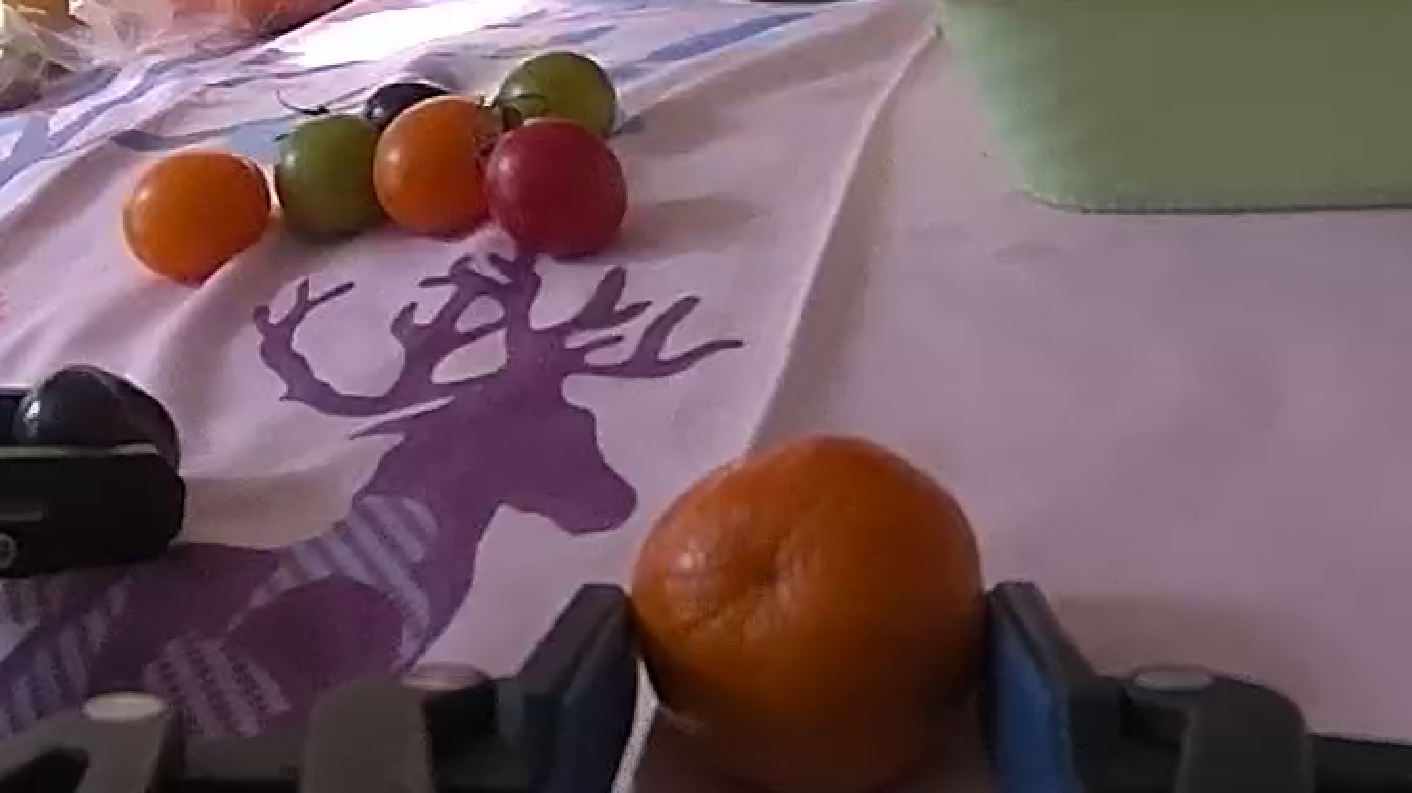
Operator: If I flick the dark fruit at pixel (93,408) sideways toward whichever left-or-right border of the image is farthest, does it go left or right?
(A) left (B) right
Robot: (B)
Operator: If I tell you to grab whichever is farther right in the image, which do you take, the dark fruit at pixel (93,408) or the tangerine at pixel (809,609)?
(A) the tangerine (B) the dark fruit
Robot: (A)
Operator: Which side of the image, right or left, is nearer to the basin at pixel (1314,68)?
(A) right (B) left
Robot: (A)
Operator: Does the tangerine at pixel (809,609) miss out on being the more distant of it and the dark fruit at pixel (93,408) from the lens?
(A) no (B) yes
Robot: (B)
